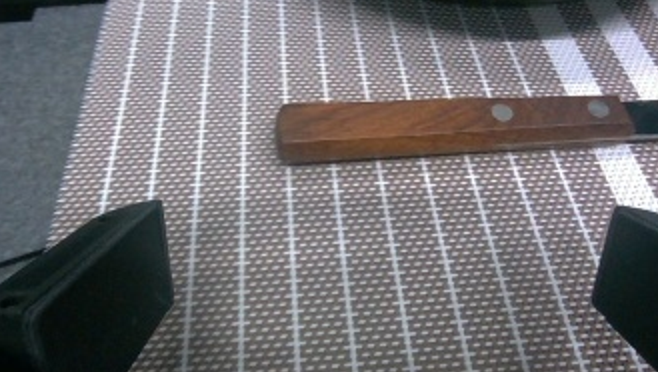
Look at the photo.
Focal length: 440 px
Is point column 361, row 141 in excess of 8 centimetres from the lens? Return a boolean.
Answer:
true
Which of the two, the striped mat at column 369, row 295 or point column 607, row 65, is further from the camera?
Answer:
point column 607, row 65
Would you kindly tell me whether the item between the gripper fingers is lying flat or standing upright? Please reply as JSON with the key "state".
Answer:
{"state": "lying flat"}
Determine whether point column 311, row 27 or the knife at column 455, row 131 is closer to the camera.
Answer:
the knife at column 455, row 131
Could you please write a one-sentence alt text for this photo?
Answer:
A utensil with a riveted wooden handle lies on a woven mat with pale stripes, between two dark gripper fingers.
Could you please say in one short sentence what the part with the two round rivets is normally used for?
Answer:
It is a handle, used for holding the utensil.
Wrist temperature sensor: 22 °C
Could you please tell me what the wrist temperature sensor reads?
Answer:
22 °C
